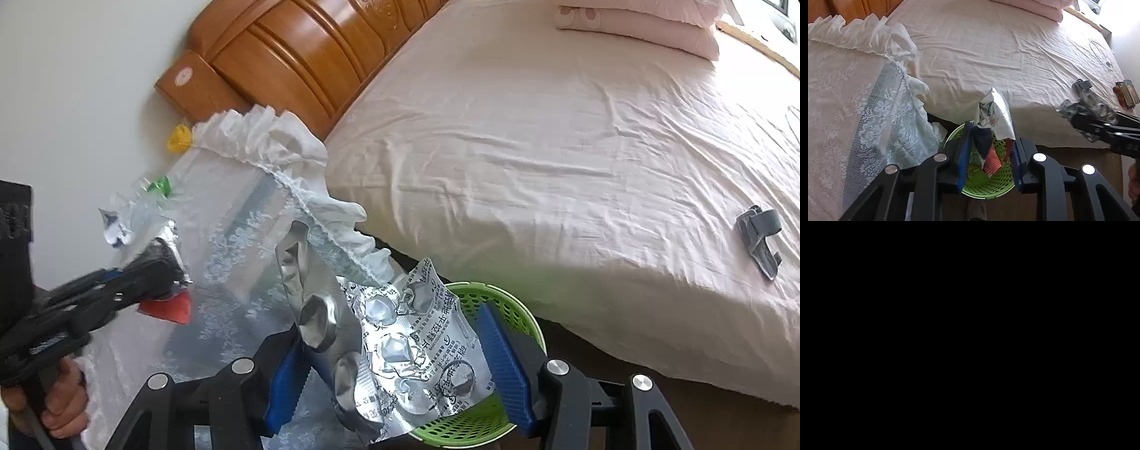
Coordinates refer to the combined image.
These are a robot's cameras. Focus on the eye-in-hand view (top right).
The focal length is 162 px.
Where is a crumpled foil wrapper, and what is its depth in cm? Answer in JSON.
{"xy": [991, 118], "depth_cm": 10.9}
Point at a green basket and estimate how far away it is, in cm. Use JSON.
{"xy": [1005, 184], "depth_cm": 48.9}
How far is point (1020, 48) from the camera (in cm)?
85.6
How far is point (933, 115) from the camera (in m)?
0.623
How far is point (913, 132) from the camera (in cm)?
37.9
